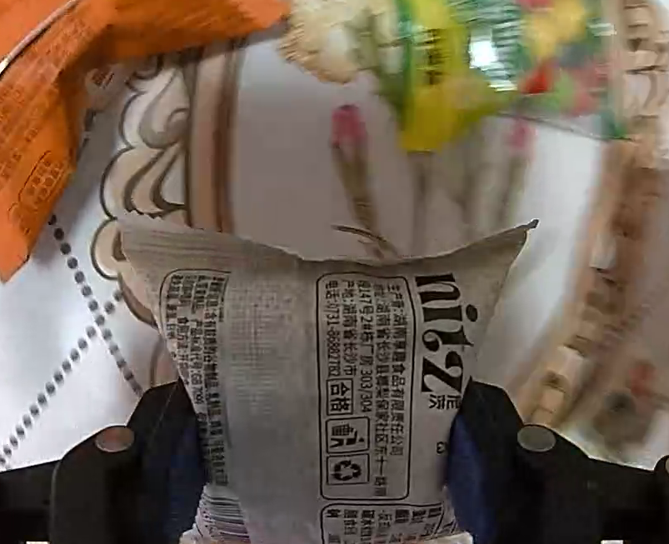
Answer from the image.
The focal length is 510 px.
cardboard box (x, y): not in view
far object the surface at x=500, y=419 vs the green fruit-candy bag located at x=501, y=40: the green fruit-candy bag located at x=501, y=40
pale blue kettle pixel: pale blue kettle not found
